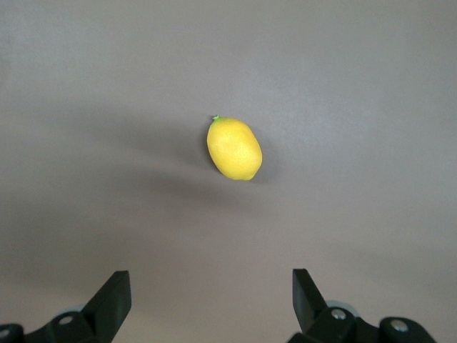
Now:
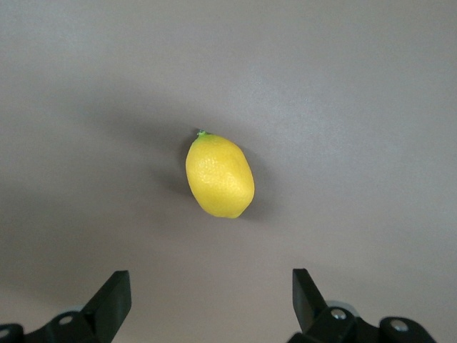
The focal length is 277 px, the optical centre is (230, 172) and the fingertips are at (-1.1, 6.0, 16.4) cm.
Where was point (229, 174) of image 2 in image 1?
[242, 144]
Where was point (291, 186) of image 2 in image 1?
[291, 151]
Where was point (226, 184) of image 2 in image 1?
[240, 152]
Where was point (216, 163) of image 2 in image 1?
[231, 137]
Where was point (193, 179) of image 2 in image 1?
[214, 151]
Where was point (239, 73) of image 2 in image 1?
[239, 67]
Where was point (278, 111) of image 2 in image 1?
[273, 94]
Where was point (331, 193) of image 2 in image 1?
[323, 153]
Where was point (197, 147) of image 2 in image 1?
[215, 127]
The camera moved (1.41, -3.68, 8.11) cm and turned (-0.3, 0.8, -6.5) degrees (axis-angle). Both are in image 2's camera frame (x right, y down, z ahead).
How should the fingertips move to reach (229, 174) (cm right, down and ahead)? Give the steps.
In image 1: (242, 144)
Lens distortion: small
Without the rotation = (242, 144) rotated by (0.3, -0.8, 6.5) degrees = (241, 144)
Shift in y = 144 - 174 = -30 px
Pixels from centre = 144 - 172 = -28 px
Depth = (focal length * move down - pixels from centre * move ahead) / shift = (277 * (-3.68) - (-28) * 8.11) / (-30) = (-1019.36 - (-227.08)) / (-30) = -792.28 / (-30) = 26.4 cm
Right of the camera = (x - centre x) * depth / focal length = (229 - 230) * 26.4 / 277 = -0.1 cm
Down from the camera = (y - centre y) * depth / focal length = (174 - 172) * 26.4 / 277 = 0.2 cm
From the fingertips = (right, down, depth) - fingertips = (-0.1, 0.2, 26.4) - (-1.1, 6.0, 16.4) = (1.0, -5.8, 10.0) cm
Between the fingers? no
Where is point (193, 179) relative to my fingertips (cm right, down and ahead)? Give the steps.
In image 1: (214, 151)
Lens distortion: small
Without the rotation = (214, 151) rotated by (0.3, -0.8, 6.5) degrees = (213, 148)
Shift in y = 148 - 179 = -31 px
Pixels from centre = 148 - 172 = -24 px
Depth = (focal length * move down - pixels from centre * move ahead) / shift = (277 * (-3.68) - (-24) * 8.11) / (-31) = (-1019.36 - (-194.64)) / (-31) = -824.72 / (-31) = 26.6 cm
Right of the camera = (x - centre x) * depth / focal length = (193 - 230) * 26.6 / 277 = -3.6 cm
Down from the camera = (y - centre y) * depth / focal length = (179 - 172) * 26.6 / 277 = 0.7 cm
From the fingertips = (right, down, depth) - fingertips = (-3.6, 0.7, 26.6) - (-1.1, 6.0, 16.4) = (-2.5, -5.3, 10.2) cm
Between the fingers? no
